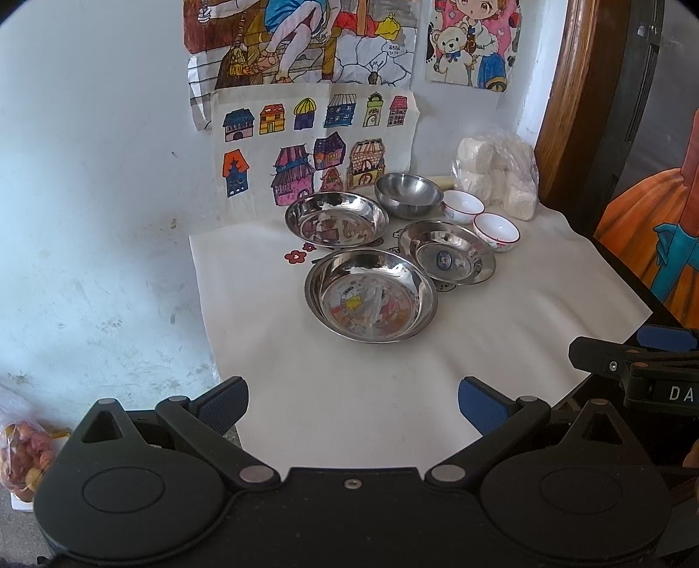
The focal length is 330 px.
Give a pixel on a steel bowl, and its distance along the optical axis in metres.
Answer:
(409, 194), 0.583 metres

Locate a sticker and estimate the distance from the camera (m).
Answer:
(446, 257), 0.508 m

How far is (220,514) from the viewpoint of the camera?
1.80 inches

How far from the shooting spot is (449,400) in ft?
1.084

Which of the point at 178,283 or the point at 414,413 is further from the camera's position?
the point at 178,283

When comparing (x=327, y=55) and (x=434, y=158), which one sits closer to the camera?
(x=327, y=55)

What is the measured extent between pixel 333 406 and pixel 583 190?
0.857m

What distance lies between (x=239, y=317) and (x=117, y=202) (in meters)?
0.286

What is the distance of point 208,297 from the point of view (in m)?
0.412

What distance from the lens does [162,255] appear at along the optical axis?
504 millimetres

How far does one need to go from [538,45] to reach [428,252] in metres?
0.625

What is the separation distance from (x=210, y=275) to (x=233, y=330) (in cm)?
11.4

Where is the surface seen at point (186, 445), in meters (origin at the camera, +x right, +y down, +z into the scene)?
(-0.041, 0.036, 0.067)

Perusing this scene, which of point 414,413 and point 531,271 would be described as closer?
point 414,413

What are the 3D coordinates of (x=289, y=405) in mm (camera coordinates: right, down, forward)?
(-64, 109, 317)

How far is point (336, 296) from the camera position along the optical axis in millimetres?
417

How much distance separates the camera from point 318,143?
506mm

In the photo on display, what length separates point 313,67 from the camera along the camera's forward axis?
40.8 cm

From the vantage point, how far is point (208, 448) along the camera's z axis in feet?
0.214
